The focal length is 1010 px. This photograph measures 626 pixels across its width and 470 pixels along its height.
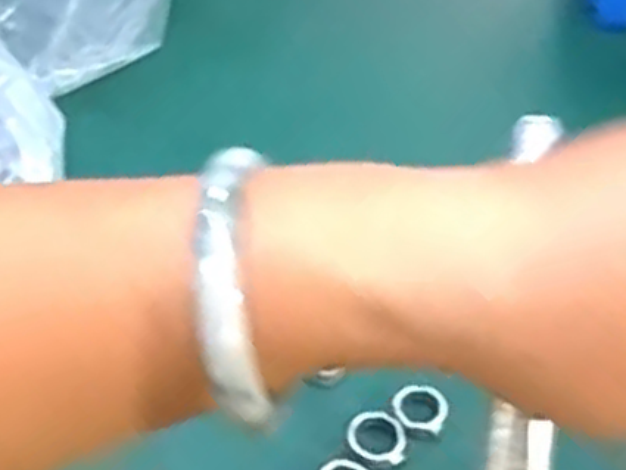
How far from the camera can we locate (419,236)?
0.213 m

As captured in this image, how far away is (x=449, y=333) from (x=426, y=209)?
0.027 meters

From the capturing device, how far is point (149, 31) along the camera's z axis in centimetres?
55.0

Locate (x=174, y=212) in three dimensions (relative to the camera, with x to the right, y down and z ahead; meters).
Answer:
(-0.032, -0.005, 0.227)

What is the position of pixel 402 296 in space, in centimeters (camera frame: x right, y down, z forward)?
(1.8, 1.3, 20.7)

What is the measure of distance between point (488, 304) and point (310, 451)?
20.7 centimetres

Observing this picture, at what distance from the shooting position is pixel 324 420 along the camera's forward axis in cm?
40.5

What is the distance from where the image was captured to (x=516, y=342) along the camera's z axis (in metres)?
0.208

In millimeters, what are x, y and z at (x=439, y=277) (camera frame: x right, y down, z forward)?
(25, 9, 206)

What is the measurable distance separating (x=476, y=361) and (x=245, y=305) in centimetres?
4.9

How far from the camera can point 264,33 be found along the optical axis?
0.638m

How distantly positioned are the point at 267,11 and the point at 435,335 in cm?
45.3

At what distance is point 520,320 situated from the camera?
205 millimetres

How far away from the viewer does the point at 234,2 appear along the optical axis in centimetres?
61.6

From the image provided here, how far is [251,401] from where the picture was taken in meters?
0.222

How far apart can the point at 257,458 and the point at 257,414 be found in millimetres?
176

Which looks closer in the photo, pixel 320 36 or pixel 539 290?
pixel 539 290

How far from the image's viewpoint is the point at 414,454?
15.74 inches

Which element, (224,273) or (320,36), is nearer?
(224,273)

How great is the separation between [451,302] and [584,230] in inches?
1.13
